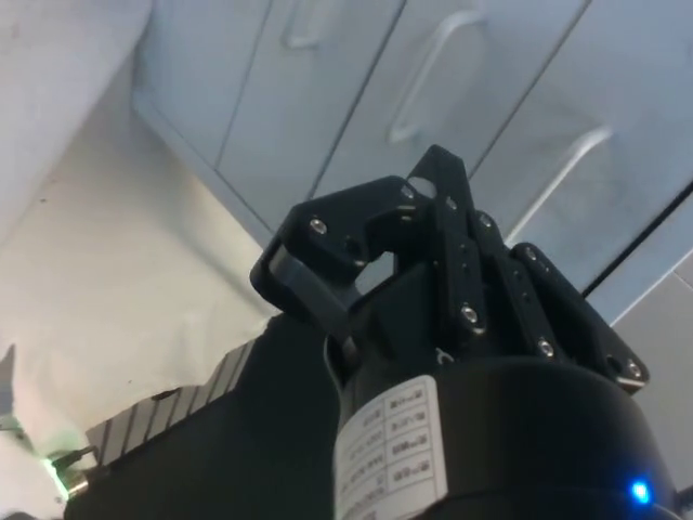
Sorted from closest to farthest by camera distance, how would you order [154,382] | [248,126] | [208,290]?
[248,126] < [208,290] < [154,382]

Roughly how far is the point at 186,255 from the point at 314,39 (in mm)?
396

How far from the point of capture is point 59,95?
1.388 feet

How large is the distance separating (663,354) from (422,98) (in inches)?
41.01

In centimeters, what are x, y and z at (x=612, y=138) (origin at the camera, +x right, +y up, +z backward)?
(10.6, 5.4, -26.7)

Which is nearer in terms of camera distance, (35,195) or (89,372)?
(35,195)

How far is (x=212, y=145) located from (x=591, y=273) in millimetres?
266

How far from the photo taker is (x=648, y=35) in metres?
0.247

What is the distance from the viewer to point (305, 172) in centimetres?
39.5

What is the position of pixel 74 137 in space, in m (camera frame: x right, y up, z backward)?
(-0.183, 0.090, -0.442)

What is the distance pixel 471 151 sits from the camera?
0.313 meters

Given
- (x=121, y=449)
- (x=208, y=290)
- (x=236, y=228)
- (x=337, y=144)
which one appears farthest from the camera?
(x=121, y=449)

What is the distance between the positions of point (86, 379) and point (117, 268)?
19.1 cm

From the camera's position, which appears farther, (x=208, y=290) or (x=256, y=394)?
(x=256, y=394)

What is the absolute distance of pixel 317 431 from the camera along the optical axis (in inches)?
44.25

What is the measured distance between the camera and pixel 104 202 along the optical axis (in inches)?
21.59

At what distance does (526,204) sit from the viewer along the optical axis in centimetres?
30.0

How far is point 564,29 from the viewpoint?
0.874ft

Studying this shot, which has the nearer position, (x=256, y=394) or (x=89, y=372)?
(x=89, y=372)

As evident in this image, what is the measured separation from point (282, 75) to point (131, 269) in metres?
0.342

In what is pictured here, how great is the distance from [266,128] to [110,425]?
64.6 cm

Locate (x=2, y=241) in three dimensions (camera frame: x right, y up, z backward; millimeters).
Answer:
(-247, 22, -475)

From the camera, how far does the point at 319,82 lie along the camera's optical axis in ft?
1.192
